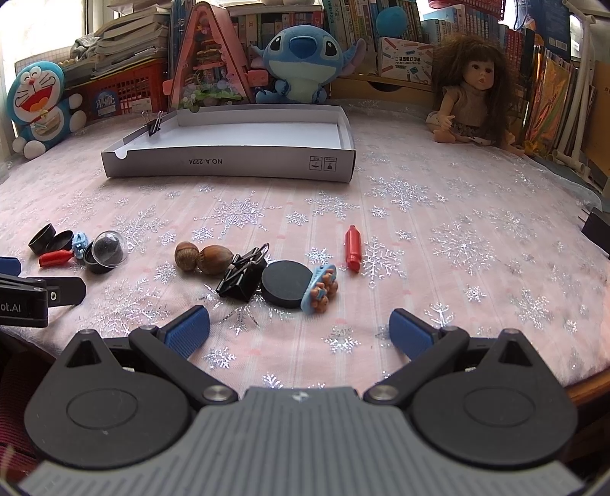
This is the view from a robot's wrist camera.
How far are the binder clip at <241, 281> and the black disc at <285, 284> from each other? In centimetres, please.
Answer:
2.6
depth of the surface at <133, 231>
In centimetres, please.
Answer:
21.3
Check the photo: how much farther is the surface at <477, 74> than the black disc at <285, 284>? In centimetres, please.
Answer:
21.8
The binder clip at <241, 281> — depth? In centimetres, please.
Answer:
16.0
How much is the distance from the surface at <392, 167> to the surface at <133, 231>? In centimetres, please.
Answer:
29.1
More than 50 cm between the camera and the surface at <231, 225>? Return a boolean.
Answer:
False
Between the surface at <263, 204> and the surface at <141, 407>, which is nearer the lens?
Answer:
surface at <141, 407>
